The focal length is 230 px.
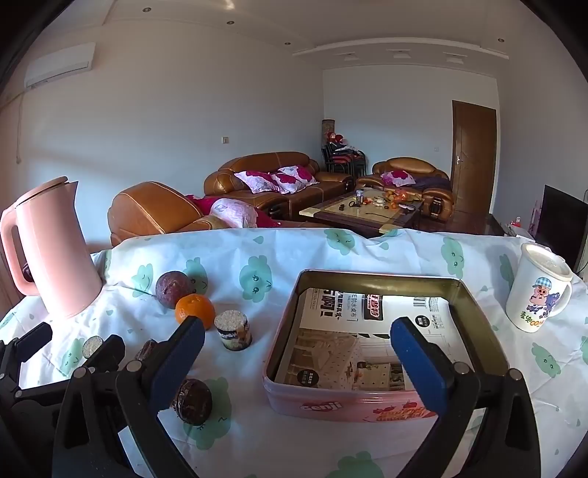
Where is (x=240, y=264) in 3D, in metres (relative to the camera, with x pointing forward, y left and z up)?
(0.292, 0.073, -0.015)

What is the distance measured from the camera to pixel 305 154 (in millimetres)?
3587

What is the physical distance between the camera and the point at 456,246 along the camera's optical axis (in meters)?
0.28

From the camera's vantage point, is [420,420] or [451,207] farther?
[451,207]

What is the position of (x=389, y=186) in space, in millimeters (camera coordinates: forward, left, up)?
(3051, -1378, 984)

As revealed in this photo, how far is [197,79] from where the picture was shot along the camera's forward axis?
1.89m

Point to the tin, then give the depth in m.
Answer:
[474, 320], 0.177 m

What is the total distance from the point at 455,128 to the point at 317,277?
4.47 metres

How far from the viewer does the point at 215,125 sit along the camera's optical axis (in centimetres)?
235.1

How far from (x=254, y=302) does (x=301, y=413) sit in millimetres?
154

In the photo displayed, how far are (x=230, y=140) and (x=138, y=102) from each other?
4.429 ft

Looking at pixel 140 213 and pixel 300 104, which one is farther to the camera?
pixel 300 104

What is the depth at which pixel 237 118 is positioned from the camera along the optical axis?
257.0 centimetres

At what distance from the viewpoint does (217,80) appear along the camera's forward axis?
2.09 metres

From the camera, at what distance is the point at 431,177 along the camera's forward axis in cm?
296.5

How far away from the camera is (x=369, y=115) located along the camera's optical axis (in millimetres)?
3619

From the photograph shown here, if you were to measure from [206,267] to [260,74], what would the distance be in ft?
11.66
